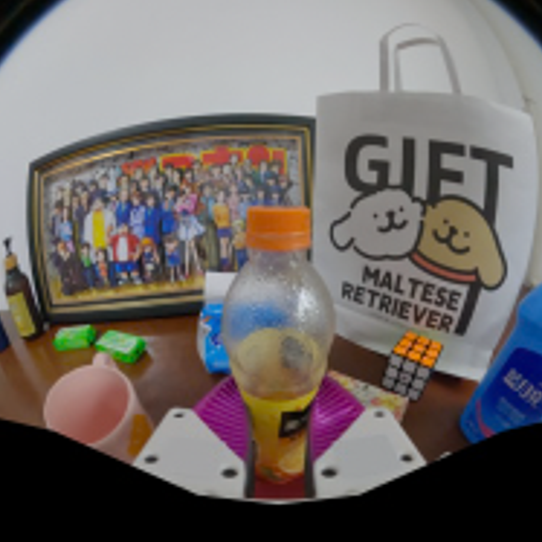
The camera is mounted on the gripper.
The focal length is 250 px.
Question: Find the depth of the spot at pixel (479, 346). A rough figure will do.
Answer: 22 centimetres or so.

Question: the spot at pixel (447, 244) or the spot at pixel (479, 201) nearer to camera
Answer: The spot at pixel (479, 201) is nearer the lens.

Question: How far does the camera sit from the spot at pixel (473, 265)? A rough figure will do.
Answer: Around 21 centimetres.

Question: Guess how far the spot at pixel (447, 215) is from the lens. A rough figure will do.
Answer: About 22 centimetres.

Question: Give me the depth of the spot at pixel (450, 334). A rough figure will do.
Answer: Depth: 25 centimetres.

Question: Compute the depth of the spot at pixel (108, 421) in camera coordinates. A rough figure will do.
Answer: Close to 17 centimetres.

